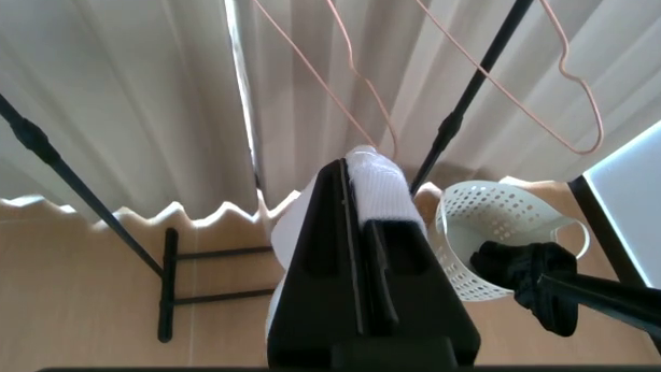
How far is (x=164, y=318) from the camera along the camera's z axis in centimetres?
118.5

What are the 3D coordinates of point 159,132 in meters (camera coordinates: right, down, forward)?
(-0.458, -0.143, 0.940)

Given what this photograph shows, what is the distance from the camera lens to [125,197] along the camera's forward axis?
1.254 m

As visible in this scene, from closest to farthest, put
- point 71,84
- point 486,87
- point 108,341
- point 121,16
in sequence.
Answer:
point 121,16
point 71,84
point 486,87
point 108,341

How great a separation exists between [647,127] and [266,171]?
1.380 m

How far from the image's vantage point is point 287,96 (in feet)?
3.140

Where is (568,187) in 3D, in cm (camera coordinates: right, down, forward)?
(112.8, 0.8, 167.2)

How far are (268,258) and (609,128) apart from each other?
1.336m

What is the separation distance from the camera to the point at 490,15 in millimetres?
811

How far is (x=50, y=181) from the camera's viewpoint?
43.31 inches

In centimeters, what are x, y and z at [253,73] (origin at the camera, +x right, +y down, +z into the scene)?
(-18.2, -26.7, 83.5)

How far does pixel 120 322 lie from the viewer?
1.195m

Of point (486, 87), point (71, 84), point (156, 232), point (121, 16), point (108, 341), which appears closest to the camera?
point (121, 16)

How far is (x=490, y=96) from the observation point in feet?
3.468

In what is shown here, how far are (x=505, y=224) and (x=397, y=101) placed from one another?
28.83 inches

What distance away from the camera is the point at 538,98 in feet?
3.471

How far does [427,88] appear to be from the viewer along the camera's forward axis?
104.9cm

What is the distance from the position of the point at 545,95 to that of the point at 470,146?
0.943ft

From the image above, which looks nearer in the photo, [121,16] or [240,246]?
[121,16]

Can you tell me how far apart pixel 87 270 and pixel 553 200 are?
1965 mm

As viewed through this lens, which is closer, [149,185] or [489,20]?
[489,20]

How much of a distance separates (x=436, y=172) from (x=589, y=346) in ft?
2.767

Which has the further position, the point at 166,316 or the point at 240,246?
the point at 240,246
